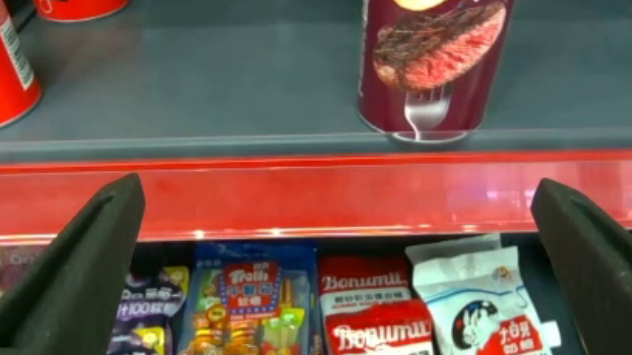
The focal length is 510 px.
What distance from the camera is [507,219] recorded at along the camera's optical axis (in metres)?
0.247

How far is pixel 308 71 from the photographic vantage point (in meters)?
0.307

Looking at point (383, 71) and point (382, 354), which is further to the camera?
point (382, 354)

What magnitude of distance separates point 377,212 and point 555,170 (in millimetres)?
86

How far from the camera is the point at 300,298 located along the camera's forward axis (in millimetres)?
630

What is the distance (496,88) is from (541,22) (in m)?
0.104

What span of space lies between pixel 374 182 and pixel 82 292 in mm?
169

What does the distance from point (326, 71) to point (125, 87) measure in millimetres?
116

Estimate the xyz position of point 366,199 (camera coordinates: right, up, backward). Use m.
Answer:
(0.024, -0.011, -0.243)

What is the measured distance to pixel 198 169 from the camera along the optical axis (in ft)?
0.790

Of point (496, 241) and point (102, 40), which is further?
point (496, 241)

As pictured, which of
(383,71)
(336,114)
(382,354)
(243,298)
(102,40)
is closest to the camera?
(383,71)

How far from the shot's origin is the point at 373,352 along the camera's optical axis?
567 mm

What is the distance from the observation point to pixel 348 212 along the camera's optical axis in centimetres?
24.3

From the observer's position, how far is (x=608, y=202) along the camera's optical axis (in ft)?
0.813

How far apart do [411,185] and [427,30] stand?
7.0cm

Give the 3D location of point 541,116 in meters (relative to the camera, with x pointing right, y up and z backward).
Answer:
(0.115, 0.031, -0.267)

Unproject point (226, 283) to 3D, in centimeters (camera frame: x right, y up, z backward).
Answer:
(-11.4, -13.5, -63.8)

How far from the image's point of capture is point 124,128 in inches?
10.15

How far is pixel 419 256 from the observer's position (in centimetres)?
66.6

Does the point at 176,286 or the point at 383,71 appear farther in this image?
the point at 176,286

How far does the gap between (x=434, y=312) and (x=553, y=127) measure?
1.269 ft

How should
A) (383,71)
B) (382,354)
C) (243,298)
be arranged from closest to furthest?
1. (383,71)
2. (382,354)
3. (243,298)
